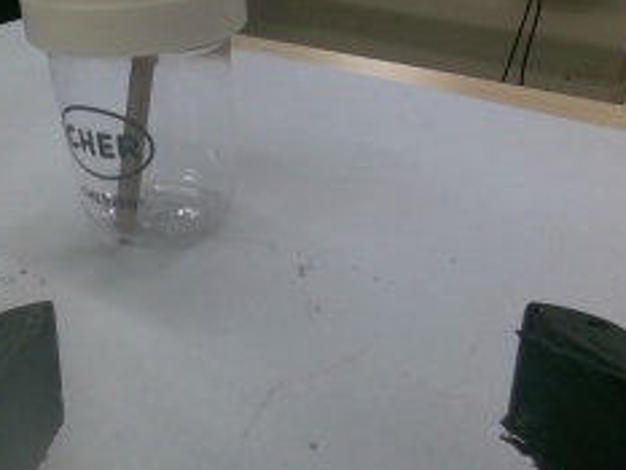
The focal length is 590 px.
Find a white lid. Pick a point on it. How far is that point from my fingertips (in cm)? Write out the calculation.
Where the fingertips would meet: at (279, 328), depth ≈ 11.2 cm
White lid: at (98, 14), depth ≈ 18.8 cm
Forward = object depth - fingertip depth = 18.8 - 11.2 = 7.6 cm
Right of the fingertips ≈ -5.2 cm
Down from the fingertips ≈ -9.7 cm
Distance = √(forward² + right² + down²) = √(7.6² + (-5.2)² + (-9.7)²) = 13.4 cm
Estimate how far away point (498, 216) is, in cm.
26.7
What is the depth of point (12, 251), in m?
0.261
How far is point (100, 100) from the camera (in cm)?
21.2
